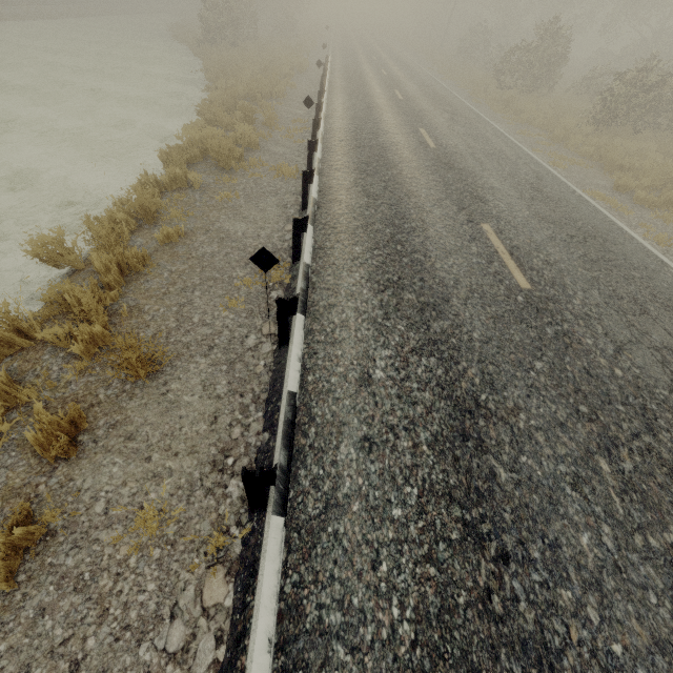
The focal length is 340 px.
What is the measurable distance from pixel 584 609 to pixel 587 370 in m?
2.72

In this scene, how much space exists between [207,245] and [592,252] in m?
7.40

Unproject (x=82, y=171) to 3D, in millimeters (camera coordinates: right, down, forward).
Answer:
(-6951, -4505, 9211)

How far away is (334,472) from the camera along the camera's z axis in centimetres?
319

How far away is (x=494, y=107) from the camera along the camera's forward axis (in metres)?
17.3

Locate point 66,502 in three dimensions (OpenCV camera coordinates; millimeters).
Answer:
(-2413, 1481, 3010)

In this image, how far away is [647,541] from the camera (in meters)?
2.89

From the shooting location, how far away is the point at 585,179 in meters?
10.6

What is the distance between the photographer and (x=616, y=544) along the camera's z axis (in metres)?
2.86

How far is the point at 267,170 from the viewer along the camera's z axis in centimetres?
896

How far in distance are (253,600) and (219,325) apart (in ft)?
10.6

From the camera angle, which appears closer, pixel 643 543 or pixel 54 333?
pixel 643 543

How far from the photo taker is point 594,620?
2.48 m

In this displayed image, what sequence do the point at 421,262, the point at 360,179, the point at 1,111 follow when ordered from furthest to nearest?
the point at 1,111 > the point at 360,179 > the point at 421,262

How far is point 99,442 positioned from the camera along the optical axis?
3.42 metres

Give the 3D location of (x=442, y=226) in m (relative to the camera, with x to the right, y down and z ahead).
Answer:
(2.15, -2.23, 6.83)

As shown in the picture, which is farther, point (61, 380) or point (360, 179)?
point (360, 179)

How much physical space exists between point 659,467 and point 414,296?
10.9ft

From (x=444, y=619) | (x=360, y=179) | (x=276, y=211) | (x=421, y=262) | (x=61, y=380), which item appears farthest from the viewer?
(x=360, y=179)

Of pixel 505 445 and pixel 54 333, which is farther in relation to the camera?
pixel 54 333

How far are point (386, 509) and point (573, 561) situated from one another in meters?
1.54

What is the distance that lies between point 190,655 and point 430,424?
106 inches
